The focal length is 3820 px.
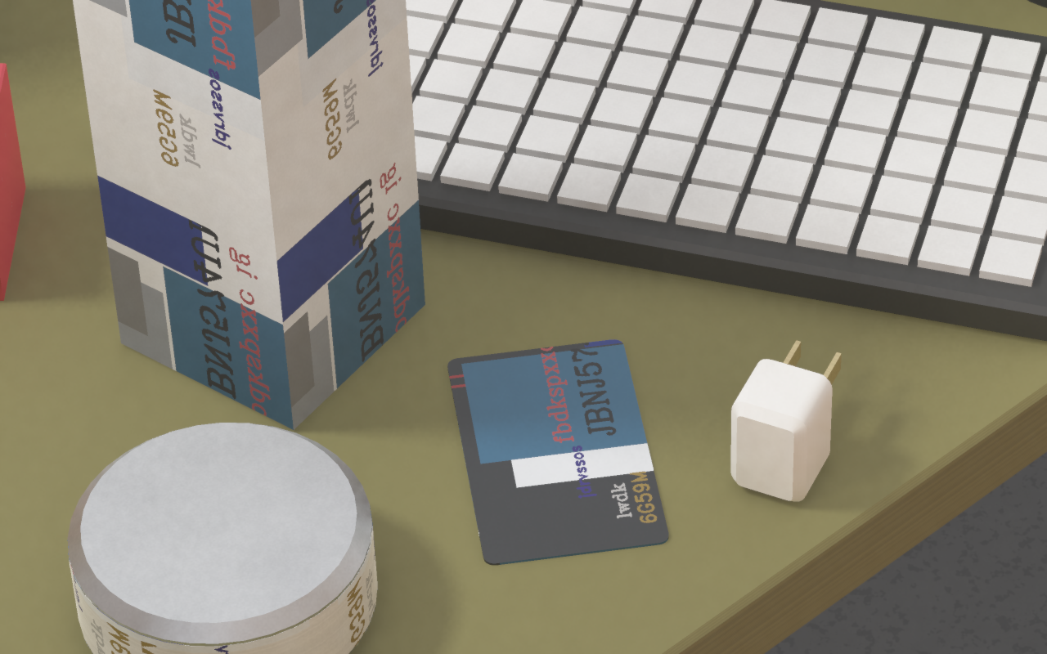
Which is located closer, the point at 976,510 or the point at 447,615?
the point at 447,615

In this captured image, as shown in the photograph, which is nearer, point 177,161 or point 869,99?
point 177,161

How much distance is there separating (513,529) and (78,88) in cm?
25.0

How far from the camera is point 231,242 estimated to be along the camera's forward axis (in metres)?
1.10

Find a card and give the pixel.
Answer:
(556, 453)

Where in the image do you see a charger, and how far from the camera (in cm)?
(782, 427), 108.8 cm

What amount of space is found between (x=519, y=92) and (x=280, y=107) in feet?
0.58

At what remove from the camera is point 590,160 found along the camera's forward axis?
1197 millimetres

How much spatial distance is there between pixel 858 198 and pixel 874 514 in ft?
0.39

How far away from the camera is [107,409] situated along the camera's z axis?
114.7 centimetres

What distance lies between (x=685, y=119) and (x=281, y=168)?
183mm

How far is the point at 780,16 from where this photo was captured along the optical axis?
124.6 centimetres

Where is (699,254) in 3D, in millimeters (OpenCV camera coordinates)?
(54, -22, 1171)

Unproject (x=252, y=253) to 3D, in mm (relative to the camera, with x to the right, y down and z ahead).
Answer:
(-78, -21, 1095)

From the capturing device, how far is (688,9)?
4.102 ft

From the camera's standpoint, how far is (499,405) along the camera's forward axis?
1142 millimetres

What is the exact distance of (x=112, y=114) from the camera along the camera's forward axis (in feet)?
3.60

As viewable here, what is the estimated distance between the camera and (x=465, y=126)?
3.972ft

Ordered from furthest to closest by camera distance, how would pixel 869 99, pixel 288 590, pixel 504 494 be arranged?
pixel 869 99 → pixel 504 494 → pixel 288 590
